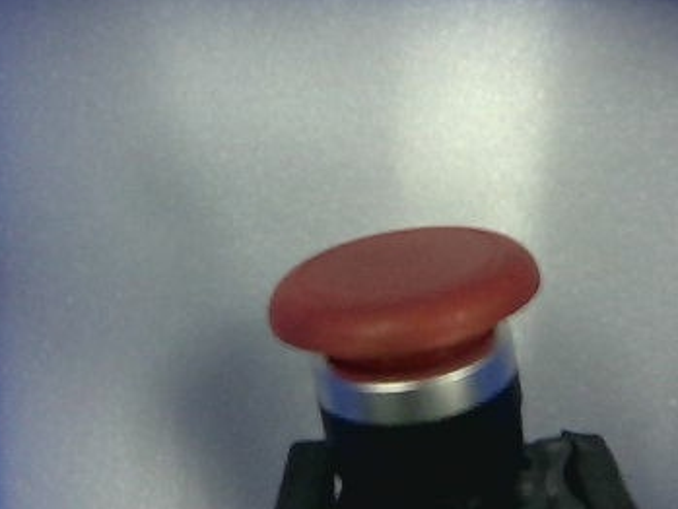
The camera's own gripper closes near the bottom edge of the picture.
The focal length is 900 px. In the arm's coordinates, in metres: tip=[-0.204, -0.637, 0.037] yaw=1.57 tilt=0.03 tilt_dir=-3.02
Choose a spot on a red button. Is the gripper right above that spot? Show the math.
Red button: pixel (405, 304)
Going straight down, the gripper lands at: (443, 494)
Gap right in the image ≈ -0.007 m
Gap up in the image ≈ 0.039 m
Image right, in the arm's axes = (cos(yaw), sin(yaw)) = (cos(1.57), sin(1.57)) = (0.001, 1.000)
Image up, in the arm's axes = (-sin(yaw), cos(yaw)) = (-1.000, 0.001)
Move = gap right × image right + gap up × image up = -0.007 × (0.001, 1.000) + 0.039 × (-1.000, 0.001) = (-0.039, -0.007) m
Goal = tip + move = (-0.204, -0.637) + (-0.039, -0.007) = (-0.243, -0.644) m
Distance to move = √((-0.039)² + (-0.007)²) = 0.040 m
Lined up (within 0.02 m)? 0.040 ≥ 0.02, so no
